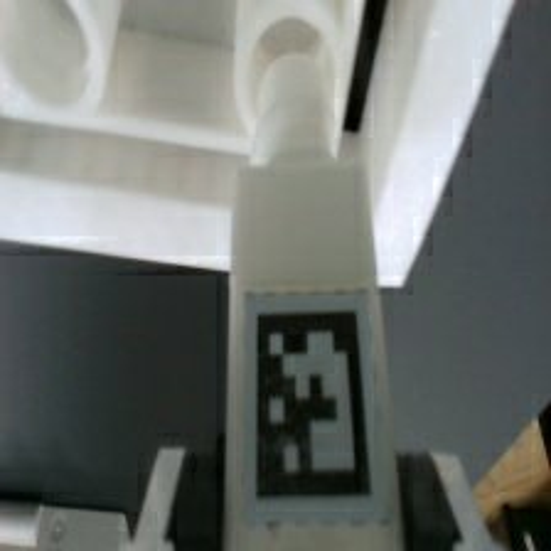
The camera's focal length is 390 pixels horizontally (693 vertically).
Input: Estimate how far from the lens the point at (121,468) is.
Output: Looks like 31.3 cm.
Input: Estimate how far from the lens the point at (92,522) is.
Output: Looks like 35.2 cm.
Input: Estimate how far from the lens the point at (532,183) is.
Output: Looks like 17.8 cm.
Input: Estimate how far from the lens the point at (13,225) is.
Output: Looks like 14.2 cm.
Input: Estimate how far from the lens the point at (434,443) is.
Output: Looks like 30.3 cm.
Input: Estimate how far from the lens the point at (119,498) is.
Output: Looks like 34.3 cm.
